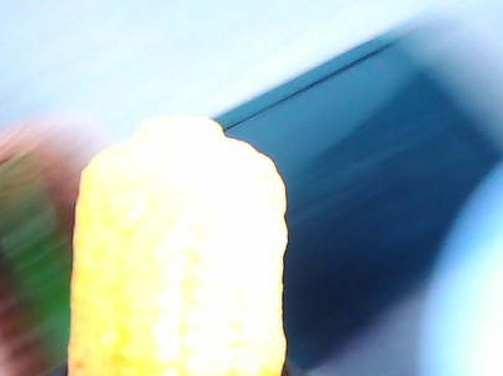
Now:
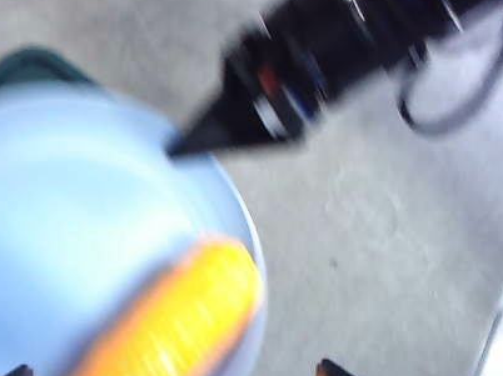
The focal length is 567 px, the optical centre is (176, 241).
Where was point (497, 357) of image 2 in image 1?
out of view
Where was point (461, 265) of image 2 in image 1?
out of view
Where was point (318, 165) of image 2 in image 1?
out of view
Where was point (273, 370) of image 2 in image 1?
out of view
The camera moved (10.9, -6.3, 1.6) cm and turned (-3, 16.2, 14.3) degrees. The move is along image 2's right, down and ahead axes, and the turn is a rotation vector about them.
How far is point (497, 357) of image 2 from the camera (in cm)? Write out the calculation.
Same point in image 1: out of view, so can't triangulate
Depth by eye ~ 43.1 cm
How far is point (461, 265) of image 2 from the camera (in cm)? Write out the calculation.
Same point in image 1: out of view, so can't triangulate
Depth by eye ~ 46.4 cm
